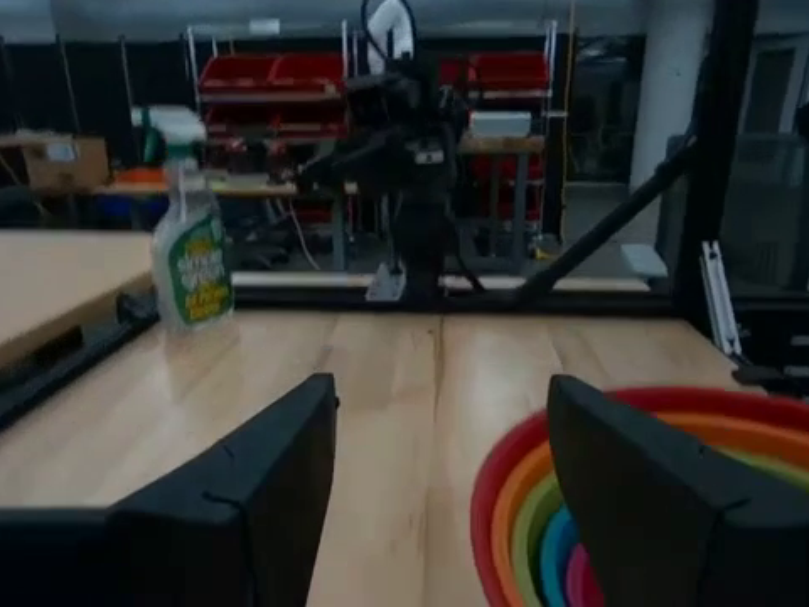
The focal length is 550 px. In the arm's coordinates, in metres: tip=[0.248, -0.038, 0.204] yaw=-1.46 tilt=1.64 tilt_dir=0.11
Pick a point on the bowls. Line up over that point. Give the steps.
Bowls: at (806, 445)
Spot straight below the gripper: below the image
Gap right in the image ≈ 0.201 m
Gap up in the image ≈ 0.151 m
Image right, in the arm's axes = (cos(yaw), sin(yaw)) = (cos(-1.46), sin(-1.46)) = (0.111, -0.994)
Image up, in the arm's axes = (-sin(yaw), cos(yaw)) = (0.994, 0.111)
Move = gap right × image right + gap up × image up = 0.201 × (0.111, -0.994) + 0.151 × (0.994, 0.111) = (0.172, -0.183) m
Goal = tip + move = (0.248, -0.038) + (0.172, -0.183) = (0.420, -0.221) m
Length of the move = √(0.172² + (-0.183)²) = 0.251 m
Lined up to begin with (within 0.02 m)? 0.251 ≥ 0.02, so no
